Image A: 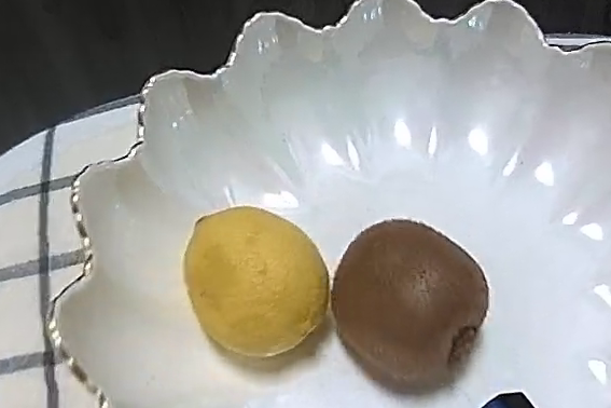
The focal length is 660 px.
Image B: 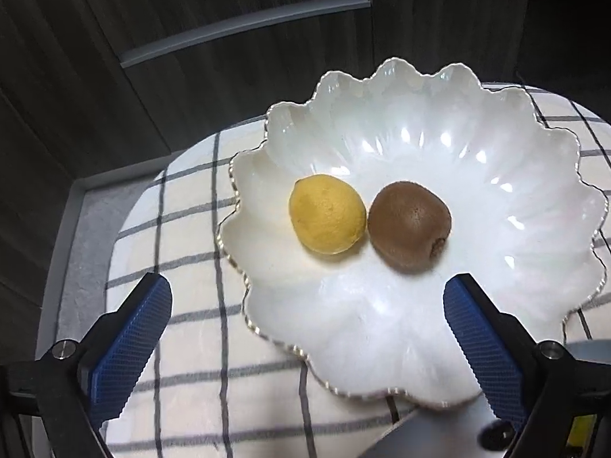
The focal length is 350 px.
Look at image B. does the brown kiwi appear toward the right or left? right
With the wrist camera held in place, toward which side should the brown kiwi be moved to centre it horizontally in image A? left
